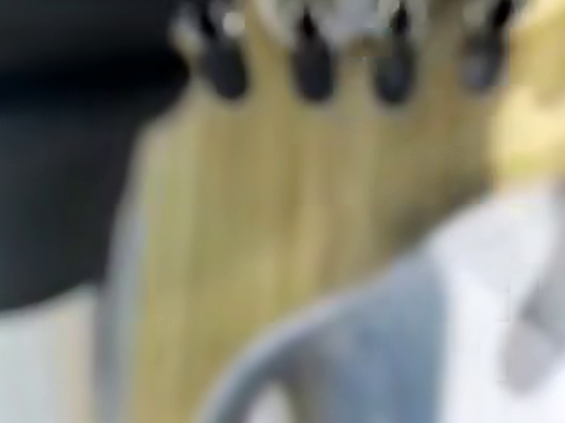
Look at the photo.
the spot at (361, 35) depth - 166 mm.
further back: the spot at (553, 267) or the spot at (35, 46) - The spot at (553, 267).
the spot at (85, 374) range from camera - 141 mm.
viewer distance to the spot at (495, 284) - 138 mm.
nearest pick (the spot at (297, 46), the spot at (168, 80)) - The spot at (168, 80).
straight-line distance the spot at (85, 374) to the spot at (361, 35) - 113 mm.
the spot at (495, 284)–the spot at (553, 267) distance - 15 mm.
